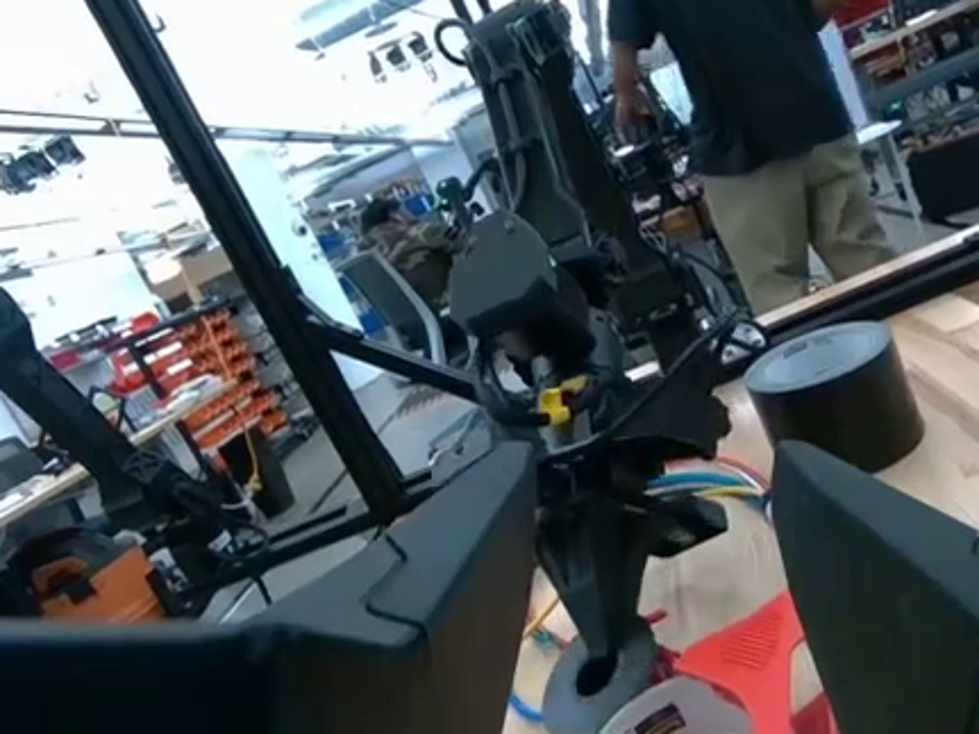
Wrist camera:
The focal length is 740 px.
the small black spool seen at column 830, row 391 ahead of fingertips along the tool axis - 33.3 cm.
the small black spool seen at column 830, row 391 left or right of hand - Right.
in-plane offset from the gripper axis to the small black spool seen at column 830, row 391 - 14.0 cm to the right, 13.8 cm down.
